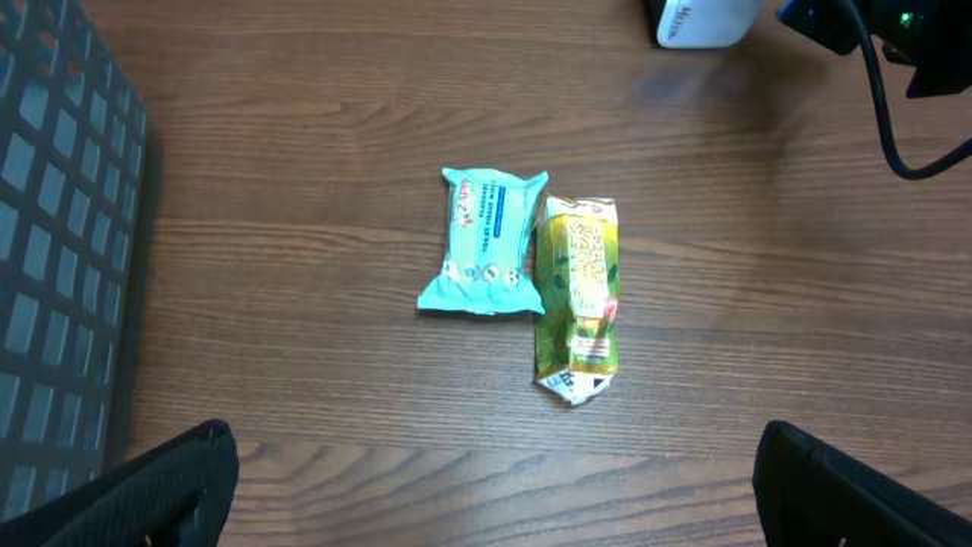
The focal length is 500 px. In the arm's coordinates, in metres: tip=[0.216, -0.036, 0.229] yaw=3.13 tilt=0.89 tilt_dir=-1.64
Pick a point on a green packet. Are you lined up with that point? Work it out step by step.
Green packet: pixel (574, 278)
Where the gripper would land, going straight down: (461, 484)
Error right in the picture ≈ 0.069 m
Error up in the picture ≈ 0.122 m
Picture right, in the arm's axes = (cos(yaw), sin(yaw)) = (cos(3.13), sin(3.13)) = (-1.000, 0.012)
Picture up, in the arm's axes = (-sin(yaw), cos(yaw)) = (-0.012, -1.000)
Move = error right × picture right + error up × picture up = 0.069 × (-1.000, 0.012) + 0.122 × (-0.012, -1.000) = (-0.070, -0.121) m
Target = tip + move = (0.216, -0.036) + (-0.070, -0.121) = (0.146, -0.157) m
Length of the move = √((-0.070)² + (-0.121)²) = 0.140 m
Lined up (within 0.02 m)? 0.140 ≥ 0.02, so no
